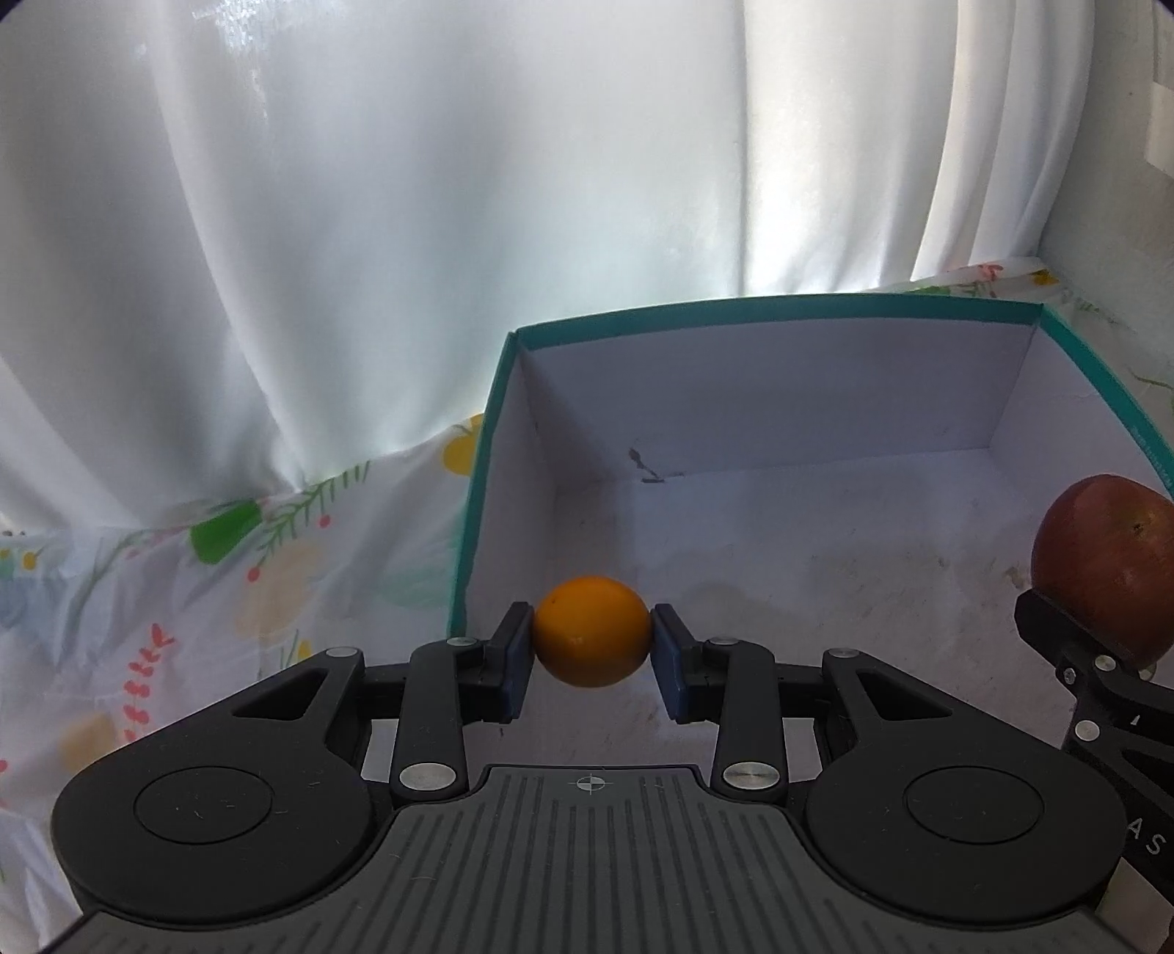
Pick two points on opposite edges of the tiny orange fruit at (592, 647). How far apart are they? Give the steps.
Real size: about 2.8 cm
Edge pixels: (592, 576), (592, 687)
Apparent size = 687 - 576 = 111 px
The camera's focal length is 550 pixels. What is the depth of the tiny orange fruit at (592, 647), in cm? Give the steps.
Depth = focal length * real size / apparent size = 550 * 2.8 / 111 = 13.9 cm
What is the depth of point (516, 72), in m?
0.209
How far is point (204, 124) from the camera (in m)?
0.157
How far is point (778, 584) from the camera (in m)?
0.251
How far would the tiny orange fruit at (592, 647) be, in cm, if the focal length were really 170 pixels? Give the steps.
Depth = focal length * real size / apparent size = 170 * 2.8 / 111 = 4.3 cm
